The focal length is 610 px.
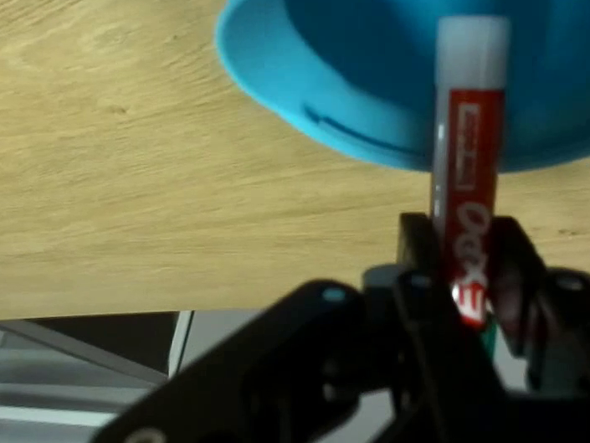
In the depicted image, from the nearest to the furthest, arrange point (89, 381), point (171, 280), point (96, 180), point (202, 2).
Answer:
1. point (202, 2)
2. point (96, 180)
3. point (171, 280)
4. point (89, 381)

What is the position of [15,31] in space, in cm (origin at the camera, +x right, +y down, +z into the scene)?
(-11.6, -8.0, 26.2)

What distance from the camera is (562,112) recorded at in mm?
168

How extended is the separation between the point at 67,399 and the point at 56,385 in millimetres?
47

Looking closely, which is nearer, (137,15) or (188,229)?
(137,15)

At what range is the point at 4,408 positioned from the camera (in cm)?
125.6

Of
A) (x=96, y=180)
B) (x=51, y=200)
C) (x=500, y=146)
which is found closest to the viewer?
(x=500, y=146)

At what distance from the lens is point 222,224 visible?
1.316ft

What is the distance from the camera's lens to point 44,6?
0.803 feet

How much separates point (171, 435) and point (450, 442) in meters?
0.038

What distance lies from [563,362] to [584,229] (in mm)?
244

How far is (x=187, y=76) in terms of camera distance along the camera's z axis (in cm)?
26.9

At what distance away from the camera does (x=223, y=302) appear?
0.548 m

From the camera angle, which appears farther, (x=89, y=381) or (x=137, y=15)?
(x=89, y=381)

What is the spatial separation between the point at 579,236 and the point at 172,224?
25.1cm

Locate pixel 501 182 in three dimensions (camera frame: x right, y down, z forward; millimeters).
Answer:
(101, -19, 294)

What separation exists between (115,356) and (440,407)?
94.4 centimetres

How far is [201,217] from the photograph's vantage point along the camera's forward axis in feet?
1.300

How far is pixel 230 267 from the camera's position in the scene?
18.44 inches

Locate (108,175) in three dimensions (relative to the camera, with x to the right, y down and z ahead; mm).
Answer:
(-108, -27, 366)

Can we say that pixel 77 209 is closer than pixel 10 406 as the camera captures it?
Yes

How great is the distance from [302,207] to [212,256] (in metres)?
0.118

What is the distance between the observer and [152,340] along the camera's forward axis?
1.038 meters
